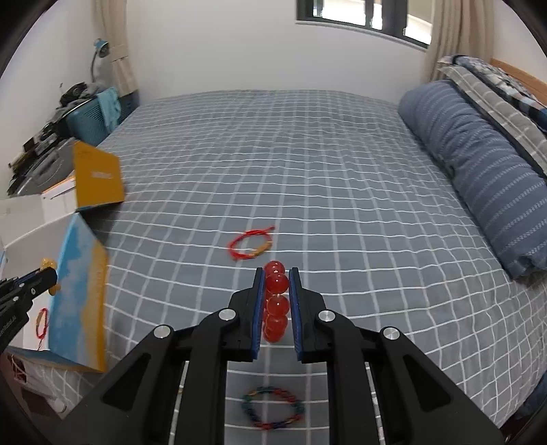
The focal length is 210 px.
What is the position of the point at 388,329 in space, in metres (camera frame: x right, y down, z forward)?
(0.040, 0.039, 0.062)

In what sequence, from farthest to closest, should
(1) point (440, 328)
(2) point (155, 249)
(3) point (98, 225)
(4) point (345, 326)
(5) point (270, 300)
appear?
(3) point (98, 225) > (2) point (155, 249) > (1) point (440, 328) > (5) point (270, 300) > (4) point (345, 326)

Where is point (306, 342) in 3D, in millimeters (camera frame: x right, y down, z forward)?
(9, 41, 64)

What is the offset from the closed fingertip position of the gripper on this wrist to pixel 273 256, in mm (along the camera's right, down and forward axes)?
(-9, 15, 193)

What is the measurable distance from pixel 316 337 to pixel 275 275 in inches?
2.34

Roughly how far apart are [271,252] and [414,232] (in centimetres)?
28.2

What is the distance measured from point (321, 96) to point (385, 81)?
0.387 m

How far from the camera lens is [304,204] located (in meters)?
0.415

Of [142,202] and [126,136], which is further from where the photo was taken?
[126,136]

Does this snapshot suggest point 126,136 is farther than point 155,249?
Yes

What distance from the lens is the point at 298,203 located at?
417 mm

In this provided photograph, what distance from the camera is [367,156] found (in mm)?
571

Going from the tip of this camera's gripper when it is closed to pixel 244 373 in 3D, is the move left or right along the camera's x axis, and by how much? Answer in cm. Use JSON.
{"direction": "left", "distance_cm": 4.2}

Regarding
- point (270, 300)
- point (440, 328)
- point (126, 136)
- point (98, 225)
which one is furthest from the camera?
point (126, 136)

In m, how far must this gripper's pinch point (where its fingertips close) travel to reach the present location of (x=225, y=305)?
0.169

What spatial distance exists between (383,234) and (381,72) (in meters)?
0.960

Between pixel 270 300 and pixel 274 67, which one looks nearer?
pixel 270 300

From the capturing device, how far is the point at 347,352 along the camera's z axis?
0.177ft

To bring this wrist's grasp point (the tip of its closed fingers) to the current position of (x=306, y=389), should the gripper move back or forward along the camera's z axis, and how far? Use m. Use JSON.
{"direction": "forward", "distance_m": 0.059}

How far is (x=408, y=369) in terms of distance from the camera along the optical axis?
0.046 m

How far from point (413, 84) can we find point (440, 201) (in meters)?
0.831

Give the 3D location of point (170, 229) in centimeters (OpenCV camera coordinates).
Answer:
(-20.5, 1.2, 36.0)

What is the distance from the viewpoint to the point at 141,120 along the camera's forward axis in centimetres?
82.4

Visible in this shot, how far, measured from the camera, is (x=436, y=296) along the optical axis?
25.5cm

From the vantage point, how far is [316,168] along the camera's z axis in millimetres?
518

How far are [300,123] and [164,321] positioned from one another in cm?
73.8

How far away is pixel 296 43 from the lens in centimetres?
74.6
